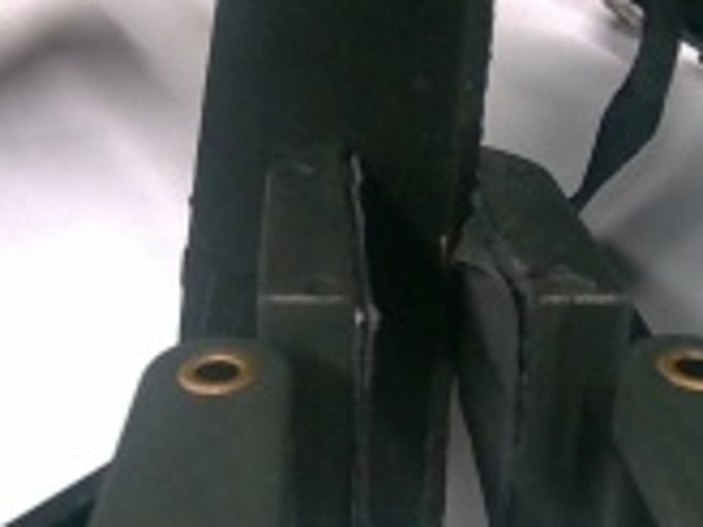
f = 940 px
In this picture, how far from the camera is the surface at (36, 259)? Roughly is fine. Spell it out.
two hundred nine millimetres
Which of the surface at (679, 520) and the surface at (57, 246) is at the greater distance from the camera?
the surface at (57, 246)
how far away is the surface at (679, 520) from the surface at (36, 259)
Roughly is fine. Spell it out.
one hundred seventy-six millimetres
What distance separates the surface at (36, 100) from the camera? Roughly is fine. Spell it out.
two hundred forty-three millimetres
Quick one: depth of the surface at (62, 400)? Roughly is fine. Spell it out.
one hundred eighty-four millimetres
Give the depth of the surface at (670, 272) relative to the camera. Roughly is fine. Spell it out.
one hundred fifty-six millimetres
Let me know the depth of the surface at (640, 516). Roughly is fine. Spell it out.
sixty-eight millimetres
